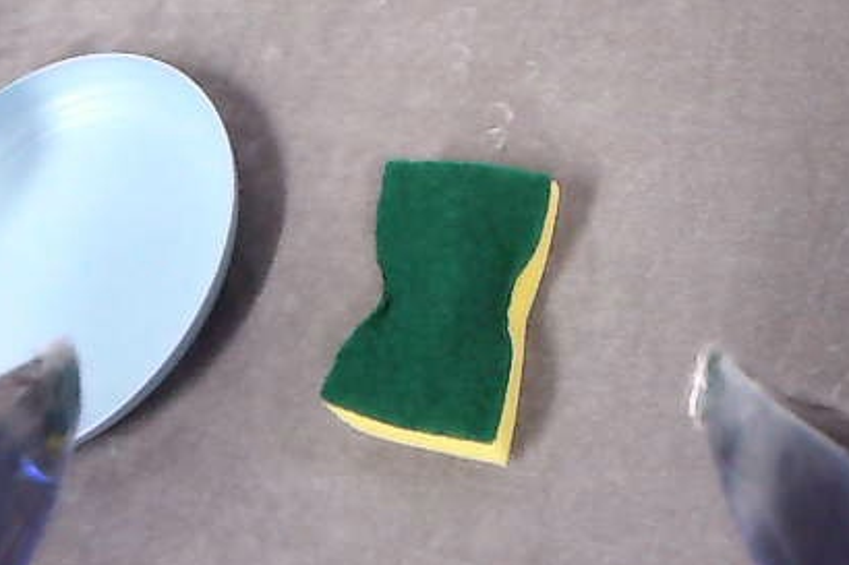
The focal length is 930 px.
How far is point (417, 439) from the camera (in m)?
0.320
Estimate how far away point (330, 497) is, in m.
0.347
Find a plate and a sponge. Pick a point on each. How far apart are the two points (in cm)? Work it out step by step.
Plate: at (44, 236), depth ≈ 44.7 cm
Sponge: at (444, 307), depth ≈ 32.6 cm
Offset across the image ≈ 18.5 cm
Depth offset = 44.7 - 32.6 = 12.1 cm
Straight-line distance = sqrt(offset across the image^2 + depth offset^2) = sqrt(18.5^2 + 12.1^2) = 22.1 cm
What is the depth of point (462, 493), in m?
0.330
